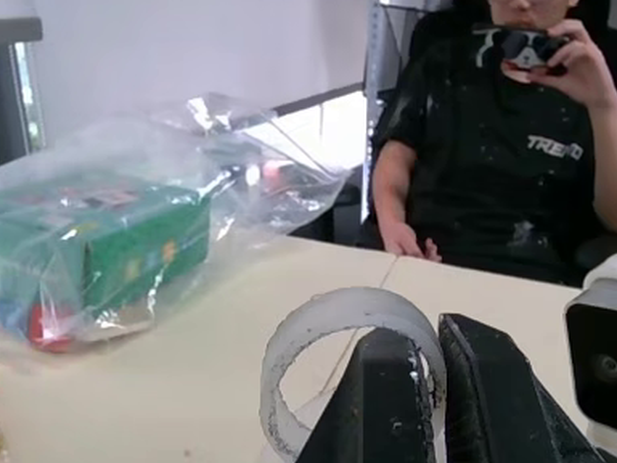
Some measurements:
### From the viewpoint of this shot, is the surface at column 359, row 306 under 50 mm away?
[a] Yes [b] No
b

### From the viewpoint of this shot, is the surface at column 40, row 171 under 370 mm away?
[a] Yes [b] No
b

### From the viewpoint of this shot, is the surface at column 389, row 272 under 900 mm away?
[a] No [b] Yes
b

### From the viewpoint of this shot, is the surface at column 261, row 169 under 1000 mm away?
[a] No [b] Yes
b

